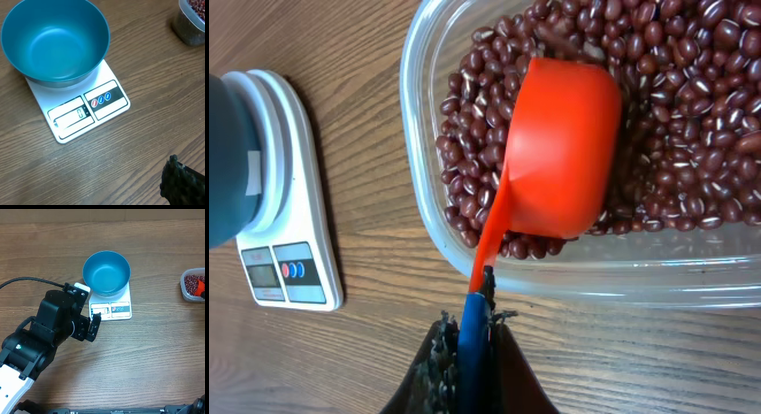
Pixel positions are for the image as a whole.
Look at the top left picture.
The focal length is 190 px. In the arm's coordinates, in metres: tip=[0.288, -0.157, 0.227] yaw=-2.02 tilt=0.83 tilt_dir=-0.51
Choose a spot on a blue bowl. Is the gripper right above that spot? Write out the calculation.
Blue bowl: at (56, 41)
Spot straight below the gripper: (68, 172)
Offset right in the image ≈ -0.031 m
Offset up in the image ≈ 0.230 m
Image right, in the arm's axes = (cos(yaw), sin(yaw)) = (cos(-2.02), sin(-2.02)) = (-0.434, -0.901)
Image up, in the arm's axes = (-sin(yaw), cos(yaw)) = (0.901, -0.434)
Move = offset right × image right + offset up × image up = -0.031 × (-0.434, -0.901) + 0.230 × (0.901, -0.434) = (0.221, -0.072) m
Target = tip + move = (0.288, -0.157) + (0.221, -0.072) = (0.509, -0.229) m
Distance to move = √(0.221² + (-0.072)²) = 0.232 m
Lined up (within 0.02 m)? 0.232 ≥ 0.02, so no
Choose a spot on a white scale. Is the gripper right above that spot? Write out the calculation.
White scale: at (86, 111)
Spot straight below the gripper: (68, 172)
Offset right in the image ≈ 0.028 m
Offset up in the image ≈ 0.103 m
Image right, in the arm's axes = (cos(yaw), sin(yaw)) = (cos(-2.02), sin(-2.02)) = (-0.434, -0.901)
Image up, in the arm's axes = (-sin(yaw), cos(yaw)) = (0.901, -0.434)
Move = offset right × image right + offset up × image up = 0.028 × (-0.434, -0.901) + 0.103 × (0.901, -0.434) = (0.081, -0.070) m
Target = tip + move = (0.288, -0.157) + (0.081, -0.070) = (0.369, -0.227) m
Distance to move = √(0.081² + (-0.070)²) = 0.107 m
Lined up (within 0.02 m)? 0.107 ≥ 0.02, so no
